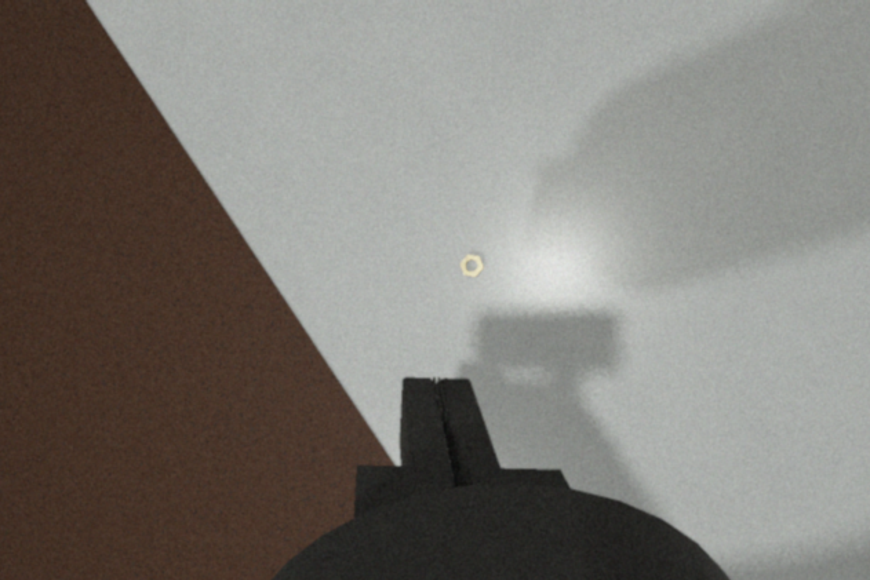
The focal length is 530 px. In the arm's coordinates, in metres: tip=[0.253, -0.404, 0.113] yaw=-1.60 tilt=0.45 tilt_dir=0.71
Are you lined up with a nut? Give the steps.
Nut: pixel (472, 258)
Going straight down, the gripper lands at: (482, 363)
Offset right in the picture: about -0.006 m
Offset up in the picture: about 0.052 m
Picture right, in the arm's axes = (cos(yaw), sin(yaw)) = (cos(-1.60), sin(-1.60)) = (-0.029, -1.000)
Picture up, in the arm's axes = (-sin(yaw), cos(yaw)) = (1.000, -0.029)
Move = offset right * picture right + offset up * picture up = -0.006 * (-0.029, -1.000) + 0.052 * (1.000, -0.029) = (0.052, 0.004) m
Goal = tip + move = (0.253, -0.404) + (0.052, 0.004) = (0.305, -0.400) m
Length of the move = sqrt(0.052^2 + 0.004^2) = 0.052 m
Lined up (within 0.02 m)? 0.052 >= 0.02, so no
